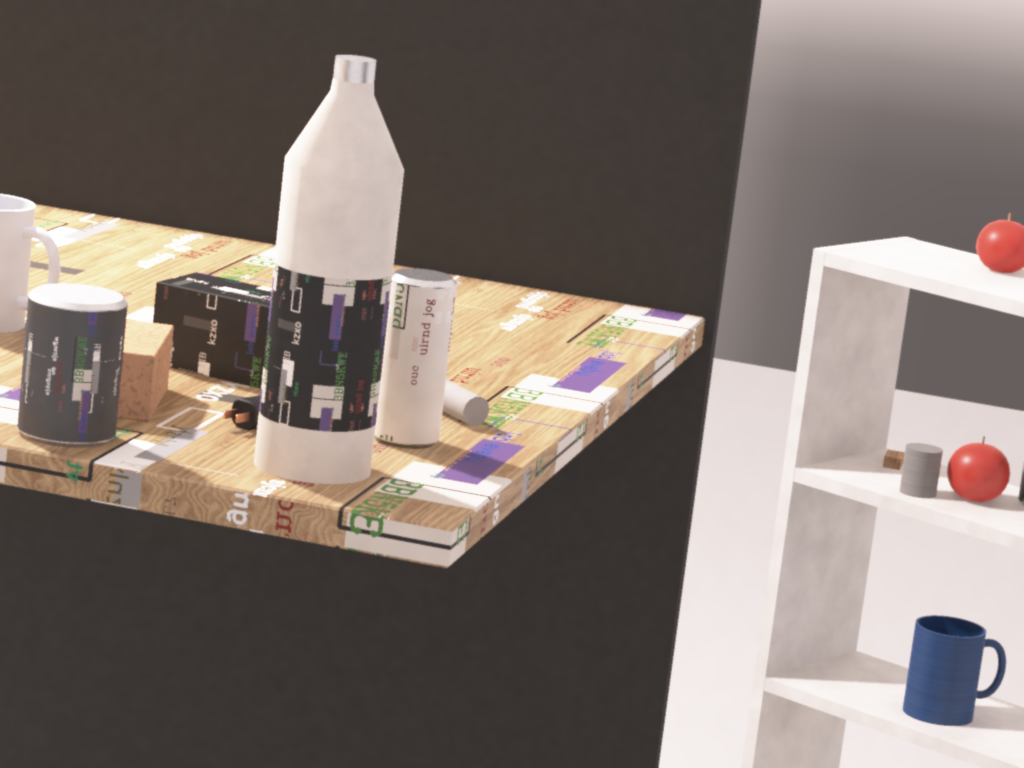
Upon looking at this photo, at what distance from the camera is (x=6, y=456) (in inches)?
97.27

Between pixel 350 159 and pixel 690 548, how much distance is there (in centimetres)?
330.2

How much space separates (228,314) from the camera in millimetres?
2736

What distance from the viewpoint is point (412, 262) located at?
329.5 centimetres

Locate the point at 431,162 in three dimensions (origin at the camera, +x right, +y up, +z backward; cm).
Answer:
(-7.9, 21.7, -327.1)

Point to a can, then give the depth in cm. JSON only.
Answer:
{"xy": [72, 365], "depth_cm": 246.6}

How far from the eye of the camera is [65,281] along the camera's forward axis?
3.05m

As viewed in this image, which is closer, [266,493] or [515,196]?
[266,493]

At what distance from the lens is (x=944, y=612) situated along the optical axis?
5465 millimetres

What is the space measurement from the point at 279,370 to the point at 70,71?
0.98 m

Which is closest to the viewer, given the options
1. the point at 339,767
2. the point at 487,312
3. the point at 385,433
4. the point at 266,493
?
the point at 266,493

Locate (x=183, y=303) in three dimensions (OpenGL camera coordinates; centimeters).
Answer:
(-27.1, 6.6, -275.3)

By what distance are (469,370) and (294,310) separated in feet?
1.51

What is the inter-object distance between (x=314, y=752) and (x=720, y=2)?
879 mm

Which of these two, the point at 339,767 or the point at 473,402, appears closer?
the point at 473,402

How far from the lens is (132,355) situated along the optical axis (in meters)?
2.58

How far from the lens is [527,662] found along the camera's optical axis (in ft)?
10.97

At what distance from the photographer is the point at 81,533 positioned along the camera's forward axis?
11.302ft
